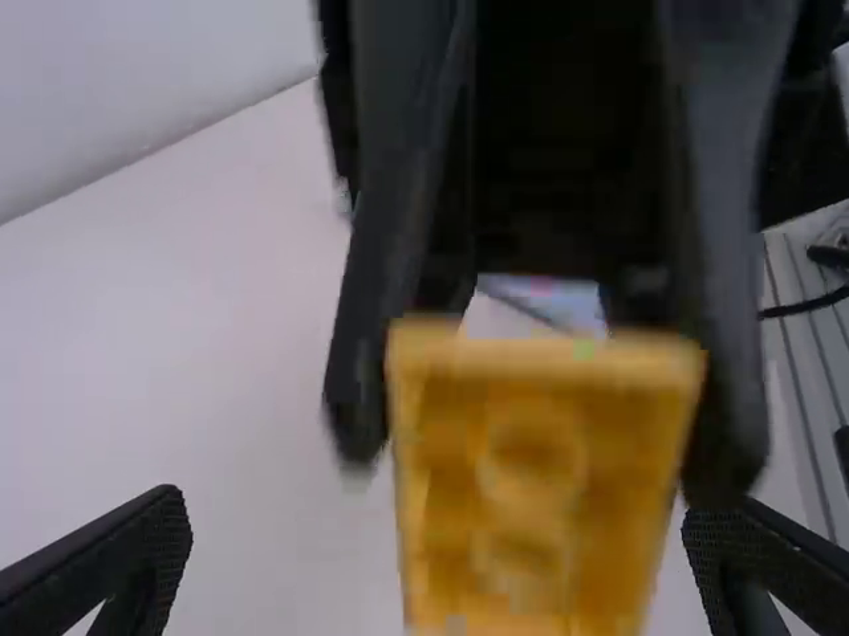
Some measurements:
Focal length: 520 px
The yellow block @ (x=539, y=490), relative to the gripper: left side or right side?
Right, as far as I can tell.
